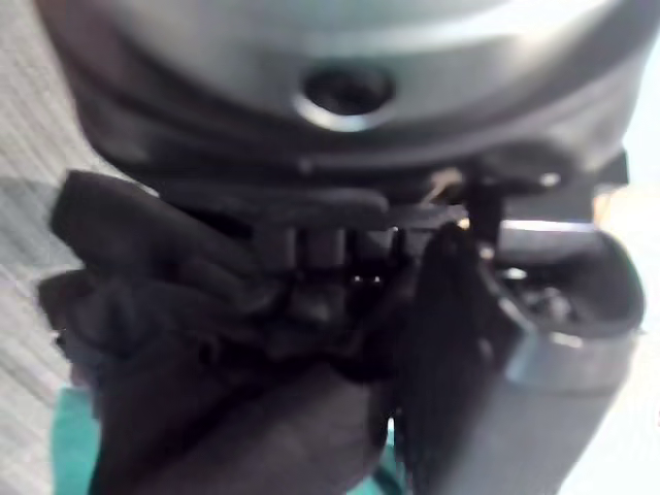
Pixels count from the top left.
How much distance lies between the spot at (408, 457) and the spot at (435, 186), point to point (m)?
0.066 m
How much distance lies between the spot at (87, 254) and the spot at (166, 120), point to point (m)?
0.068 m
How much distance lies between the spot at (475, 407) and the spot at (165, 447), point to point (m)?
0.067 m
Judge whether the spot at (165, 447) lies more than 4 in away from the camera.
no
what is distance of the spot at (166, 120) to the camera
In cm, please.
4.8 cm
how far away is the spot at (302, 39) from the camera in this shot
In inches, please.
1.5 in
